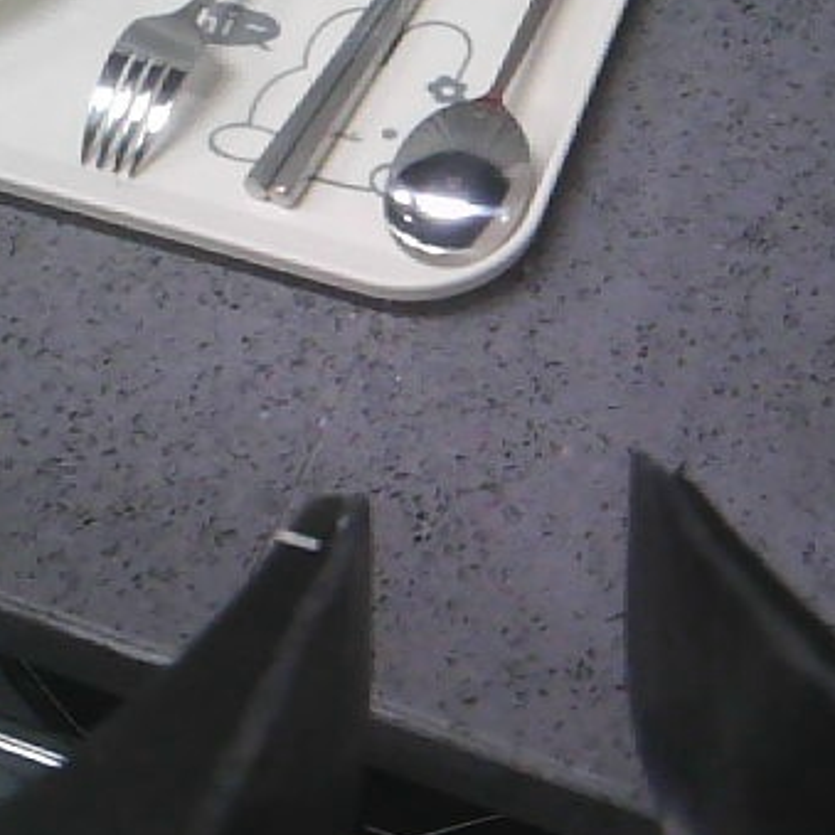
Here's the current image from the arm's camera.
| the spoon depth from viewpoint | 31.4 centimeters |
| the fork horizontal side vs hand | left |
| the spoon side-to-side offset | 1.1 centimeters to the left |
